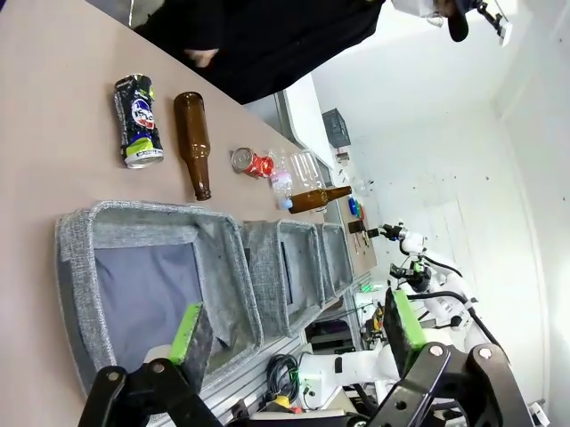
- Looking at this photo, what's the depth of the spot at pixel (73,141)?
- Approx. 33.1 centimetres
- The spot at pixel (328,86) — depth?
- Approx. 260.1 centimetres
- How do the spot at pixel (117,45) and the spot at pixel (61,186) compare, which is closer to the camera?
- The spot at pixel (61,186)
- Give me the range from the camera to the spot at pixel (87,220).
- Approx. 25.2 centimetres
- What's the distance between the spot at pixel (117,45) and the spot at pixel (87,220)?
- Approx. 34.7 centimetres
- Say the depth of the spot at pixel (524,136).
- Approx. 248.0 centimetres
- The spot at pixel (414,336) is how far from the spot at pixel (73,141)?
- Approx. 40.8 centimetres
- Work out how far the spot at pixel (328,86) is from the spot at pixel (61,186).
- Approx. 261.7 centimetres
